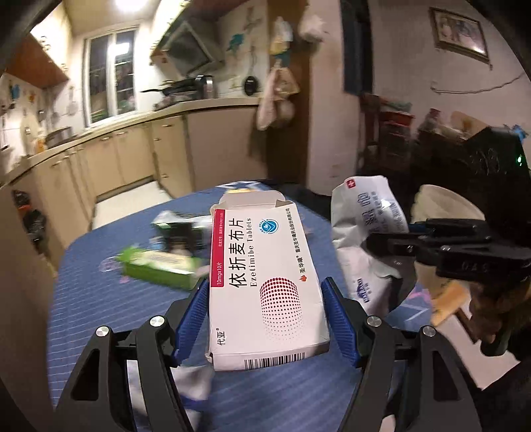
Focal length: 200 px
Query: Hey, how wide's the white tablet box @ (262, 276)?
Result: approx. 6.2 centimeters
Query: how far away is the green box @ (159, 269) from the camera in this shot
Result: approx. 26.4 centimeters
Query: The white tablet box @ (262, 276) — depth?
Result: approx. 11.3 centimeters
